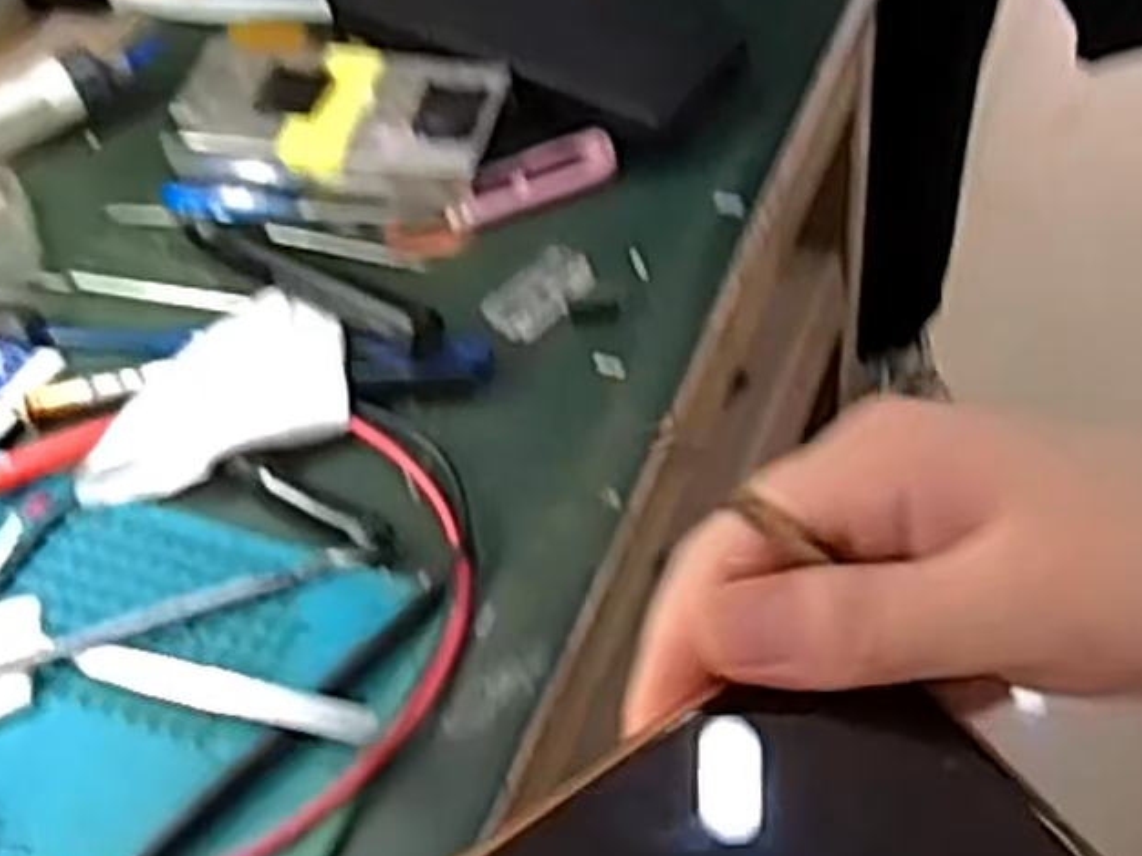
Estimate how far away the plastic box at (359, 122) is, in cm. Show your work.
Endpoints: (174, 96), (490, 146)
Physical size ≈ 12.8 cm
Size in pixels = √((490 − 174)² + (146 − 96)²) = 320 px
Focal length ≈ 1430 px
Distance from the camera = focal length × physical size / size in pixels = 1430 × 12.8 / 320 = 57.2 cm
